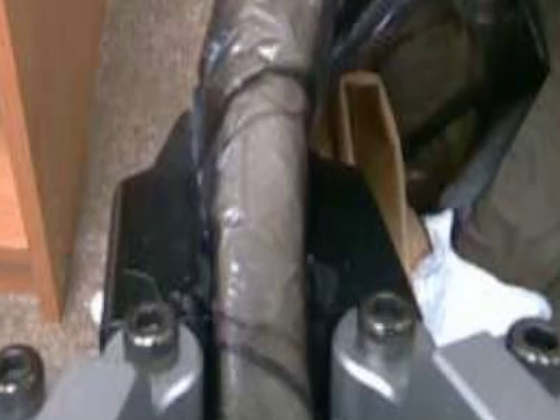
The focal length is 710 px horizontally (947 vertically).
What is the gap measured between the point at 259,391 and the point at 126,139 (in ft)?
1.621

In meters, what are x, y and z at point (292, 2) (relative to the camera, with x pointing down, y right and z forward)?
(-0.026, 0.002, 0.117)

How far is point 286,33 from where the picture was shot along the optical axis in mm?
116

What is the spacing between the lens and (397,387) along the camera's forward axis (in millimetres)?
99

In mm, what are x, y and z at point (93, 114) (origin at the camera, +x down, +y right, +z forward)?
(-60, -156, 579)

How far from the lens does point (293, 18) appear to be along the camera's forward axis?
117 millimetres

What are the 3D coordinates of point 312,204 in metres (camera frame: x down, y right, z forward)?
(-0.001, 0.005, 0.125)

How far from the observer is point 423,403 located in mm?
95

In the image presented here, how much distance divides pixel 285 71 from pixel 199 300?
0.101ft

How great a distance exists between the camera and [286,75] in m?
0.116

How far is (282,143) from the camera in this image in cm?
11.3

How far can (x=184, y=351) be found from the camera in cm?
10.0

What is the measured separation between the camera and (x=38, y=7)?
0.373m

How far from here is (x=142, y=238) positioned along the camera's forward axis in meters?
0.117
